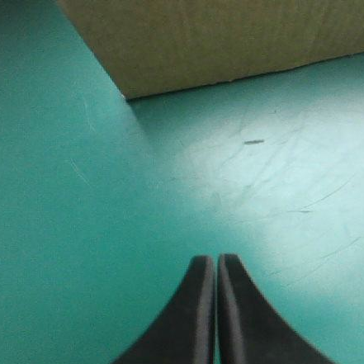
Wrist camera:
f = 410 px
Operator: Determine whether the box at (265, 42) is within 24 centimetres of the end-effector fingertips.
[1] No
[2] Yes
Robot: 2
